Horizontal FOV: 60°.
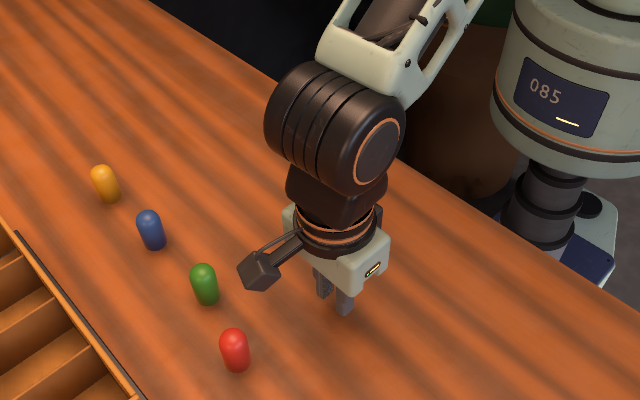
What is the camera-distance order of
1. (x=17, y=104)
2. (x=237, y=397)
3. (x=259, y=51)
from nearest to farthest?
(x=237, y=397) < (x=17, y=104) < (x=259, y=51)

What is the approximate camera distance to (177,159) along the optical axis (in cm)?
72.4

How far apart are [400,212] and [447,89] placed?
1058mm

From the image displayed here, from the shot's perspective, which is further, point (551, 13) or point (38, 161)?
point (551, 13)

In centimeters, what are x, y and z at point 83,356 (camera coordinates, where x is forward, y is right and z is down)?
(47.6, -20.3, 13.4)

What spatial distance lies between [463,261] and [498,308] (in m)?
0.064

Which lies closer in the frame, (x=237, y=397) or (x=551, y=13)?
(x=237, y=397)

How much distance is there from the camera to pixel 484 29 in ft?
5.603

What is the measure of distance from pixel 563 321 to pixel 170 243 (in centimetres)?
42.5

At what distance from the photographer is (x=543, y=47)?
856 mm

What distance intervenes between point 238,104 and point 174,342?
0.377 m

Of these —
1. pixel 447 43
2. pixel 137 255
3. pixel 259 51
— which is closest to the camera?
pixel 447 43

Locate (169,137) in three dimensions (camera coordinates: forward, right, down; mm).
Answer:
(754, -204, -85)

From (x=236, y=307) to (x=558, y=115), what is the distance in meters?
0.622

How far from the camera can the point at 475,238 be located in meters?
0.627

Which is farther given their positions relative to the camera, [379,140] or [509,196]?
[509,196]

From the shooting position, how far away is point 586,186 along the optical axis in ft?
6.628

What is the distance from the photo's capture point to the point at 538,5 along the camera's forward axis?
0.843 meters

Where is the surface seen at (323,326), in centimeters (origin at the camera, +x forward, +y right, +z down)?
(55.5, 0.4, 12.6)

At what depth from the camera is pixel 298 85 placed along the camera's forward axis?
0.366m

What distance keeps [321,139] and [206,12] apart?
1.269 metres

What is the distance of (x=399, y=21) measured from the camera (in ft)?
1.186

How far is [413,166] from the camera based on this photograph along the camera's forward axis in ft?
6.642
